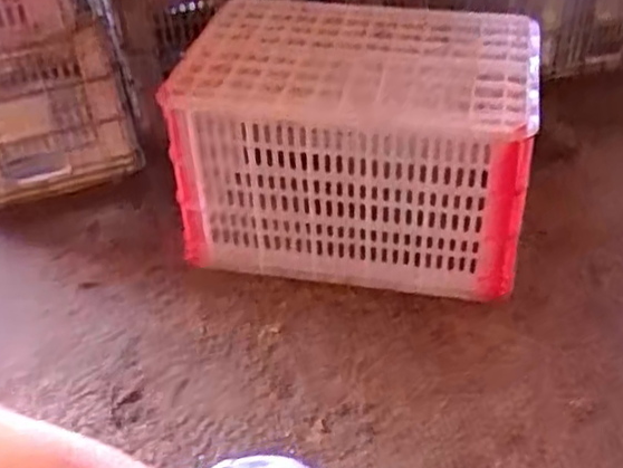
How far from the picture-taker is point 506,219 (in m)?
1.04

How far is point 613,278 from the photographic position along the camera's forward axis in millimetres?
1150

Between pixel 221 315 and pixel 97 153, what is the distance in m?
0.42

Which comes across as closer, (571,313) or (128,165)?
(571,313)

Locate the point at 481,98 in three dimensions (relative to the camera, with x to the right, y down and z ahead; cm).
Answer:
(23.1, -18.4, 106.2)

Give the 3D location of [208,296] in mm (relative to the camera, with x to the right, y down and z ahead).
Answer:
(-150, 91, 1150)

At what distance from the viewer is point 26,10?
1.18 meters

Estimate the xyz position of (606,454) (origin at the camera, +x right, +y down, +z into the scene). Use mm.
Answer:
(354, 264, 921)

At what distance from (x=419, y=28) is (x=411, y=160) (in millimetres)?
264

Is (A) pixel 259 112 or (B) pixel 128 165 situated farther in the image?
(B) pixel 128 165

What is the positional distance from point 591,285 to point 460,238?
22.5 centimetres

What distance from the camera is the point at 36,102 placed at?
1307 millimetres

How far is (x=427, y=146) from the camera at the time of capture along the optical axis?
1.03 meters

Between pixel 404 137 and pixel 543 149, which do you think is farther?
pixel 543 149

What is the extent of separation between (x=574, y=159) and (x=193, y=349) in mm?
738

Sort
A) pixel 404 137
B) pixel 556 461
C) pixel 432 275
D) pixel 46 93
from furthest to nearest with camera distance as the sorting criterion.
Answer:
pixel 46 93 > pixel 432 275 > pixel 404 137 > pixel 556 461

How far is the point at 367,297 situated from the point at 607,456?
1.304 feet

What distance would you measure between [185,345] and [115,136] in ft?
1.40

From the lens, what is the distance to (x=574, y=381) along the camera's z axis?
1.00m

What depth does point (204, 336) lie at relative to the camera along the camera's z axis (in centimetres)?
112.0

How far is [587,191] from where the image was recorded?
129.6 cm

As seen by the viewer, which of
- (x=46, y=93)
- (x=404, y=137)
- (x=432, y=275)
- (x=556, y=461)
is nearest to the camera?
(x=556, y=461)

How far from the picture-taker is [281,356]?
1.07 m
